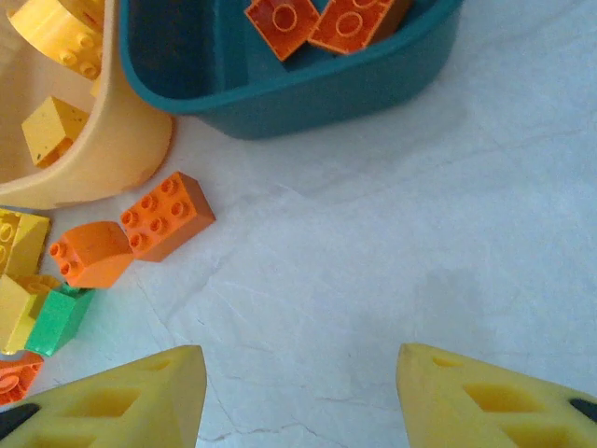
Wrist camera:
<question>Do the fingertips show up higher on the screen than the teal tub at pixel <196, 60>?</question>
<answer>No.</answer>
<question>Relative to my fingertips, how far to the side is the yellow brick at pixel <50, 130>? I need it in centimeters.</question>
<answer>15.9 centimeters to the left.</answer>
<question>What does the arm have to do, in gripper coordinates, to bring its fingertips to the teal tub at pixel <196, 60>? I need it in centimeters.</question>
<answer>6.2 centimeters to the left, then 6.5 centimeters up, then 17.8 centimeters forward.</answer>
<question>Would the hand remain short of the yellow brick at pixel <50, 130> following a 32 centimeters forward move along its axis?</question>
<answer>No.</answer>
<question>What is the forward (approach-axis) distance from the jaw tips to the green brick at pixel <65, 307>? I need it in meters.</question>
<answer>Around 0.101 meters.</answer>
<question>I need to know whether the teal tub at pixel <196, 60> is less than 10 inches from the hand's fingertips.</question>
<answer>Yes.</answer>
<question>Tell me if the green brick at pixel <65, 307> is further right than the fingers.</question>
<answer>No.</answer>
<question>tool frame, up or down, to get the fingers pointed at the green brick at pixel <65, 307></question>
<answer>Down.</answer>
